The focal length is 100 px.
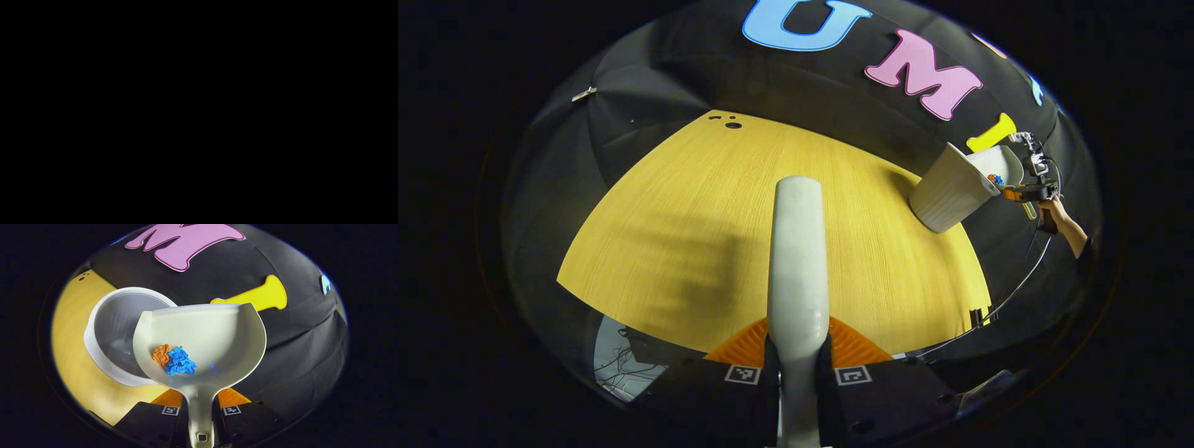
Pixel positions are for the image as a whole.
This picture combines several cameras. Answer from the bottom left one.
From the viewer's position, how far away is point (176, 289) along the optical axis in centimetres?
32.4

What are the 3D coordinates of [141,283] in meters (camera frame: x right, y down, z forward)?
(-0.243, -0.266, 0.305)

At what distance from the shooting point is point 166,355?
0.148 m

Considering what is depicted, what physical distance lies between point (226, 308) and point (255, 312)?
5.2 cm

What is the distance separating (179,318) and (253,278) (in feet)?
0.947

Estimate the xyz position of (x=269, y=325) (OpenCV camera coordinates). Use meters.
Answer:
(0.312, -0.064, 0.361)

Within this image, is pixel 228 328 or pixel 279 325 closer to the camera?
pixel 228 328

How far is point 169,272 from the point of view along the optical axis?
26.5 centimetres

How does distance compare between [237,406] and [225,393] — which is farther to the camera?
[225,393]

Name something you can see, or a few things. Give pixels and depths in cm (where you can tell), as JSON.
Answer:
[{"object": "pale dustpan", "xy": [217, 330], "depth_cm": 16.2}, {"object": "orange paper ball", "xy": [161, 355], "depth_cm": 14.8}, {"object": "white garbage bin", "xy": [107, 330]}, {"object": "blue paper ball", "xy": [180, 362], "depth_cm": 14.1}]

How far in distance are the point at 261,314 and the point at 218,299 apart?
0.181 metres

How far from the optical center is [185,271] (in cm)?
26.0

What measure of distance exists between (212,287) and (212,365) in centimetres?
29.0

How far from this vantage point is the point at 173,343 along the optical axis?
0.162m

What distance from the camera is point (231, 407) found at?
2.53 inches

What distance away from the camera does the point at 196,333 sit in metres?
0.163

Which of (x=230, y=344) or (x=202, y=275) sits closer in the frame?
(x=230, y=344)

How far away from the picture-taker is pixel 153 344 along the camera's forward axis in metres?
0.162
